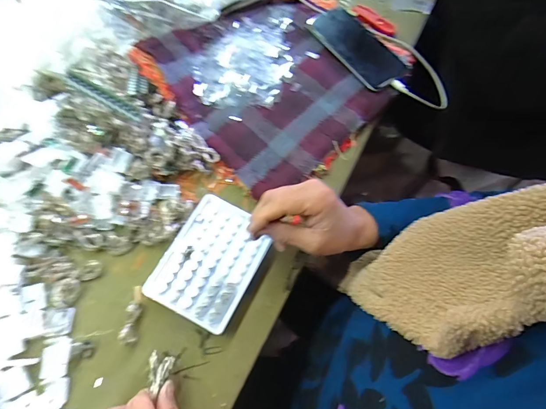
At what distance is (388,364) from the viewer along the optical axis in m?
0.30

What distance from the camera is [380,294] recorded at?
0.33 meters

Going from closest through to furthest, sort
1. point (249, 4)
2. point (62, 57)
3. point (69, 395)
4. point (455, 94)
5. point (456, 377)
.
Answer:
point (456, 377)
point (69, 395)
point (62, 57)
point (249, 4)
point (455, 94)

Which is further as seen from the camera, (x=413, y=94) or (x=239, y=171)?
(x=413, y=94)

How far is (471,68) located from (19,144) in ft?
2.20

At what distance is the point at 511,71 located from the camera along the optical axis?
0.57 metres

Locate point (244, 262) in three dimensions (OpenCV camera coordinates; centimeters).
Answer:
(-3.2, 6.4, 38.1)

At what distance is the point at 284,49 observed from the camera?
1.700 feet

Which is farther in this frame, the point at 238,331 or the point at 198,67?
the point at 198,67

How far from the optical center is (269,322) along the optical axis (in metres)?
0.38

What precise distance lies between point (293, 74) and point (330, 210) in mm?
257

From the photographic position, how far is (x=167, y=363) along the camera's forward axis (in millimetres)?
328

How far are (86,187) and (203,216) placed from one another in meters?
0.13

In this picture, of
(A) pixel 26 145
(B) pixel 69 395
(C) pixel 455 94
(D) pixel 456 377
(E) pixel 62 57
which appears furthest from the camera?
(C) pixel 455 94

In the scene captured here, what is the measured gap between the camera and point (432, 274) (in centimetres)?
29.6

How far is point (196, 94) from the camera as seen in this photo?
18.53 inches

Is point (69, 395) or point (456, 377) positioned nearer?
point (456, 377)

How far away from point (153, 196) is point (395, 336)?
30.5 cm

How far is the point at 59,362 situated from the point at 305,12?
576mm

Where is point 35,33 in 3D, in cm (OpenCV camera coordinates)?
(-33.0, -23.8, 47.7)

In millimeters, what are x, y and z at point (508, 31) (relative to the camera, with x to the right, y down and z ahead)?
(356, -262, 521)

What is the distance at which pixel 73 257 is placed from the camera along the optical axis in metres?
0.38

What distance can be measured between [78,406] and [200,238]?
0.641 ft
